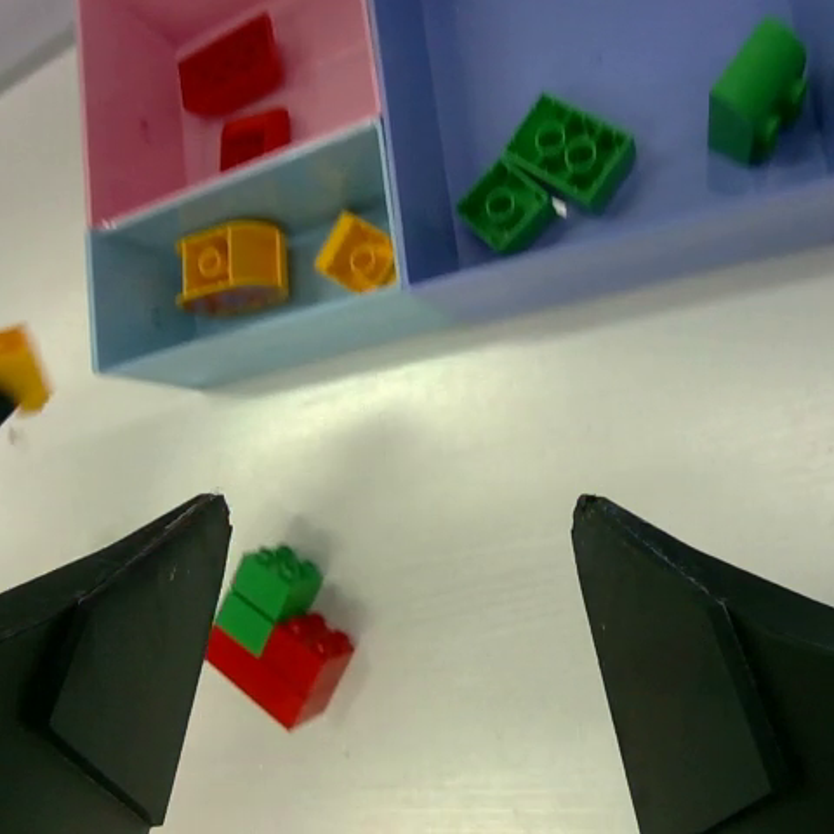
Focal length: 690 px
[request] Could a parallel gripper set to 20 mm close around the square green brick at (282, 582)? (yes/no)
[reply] No
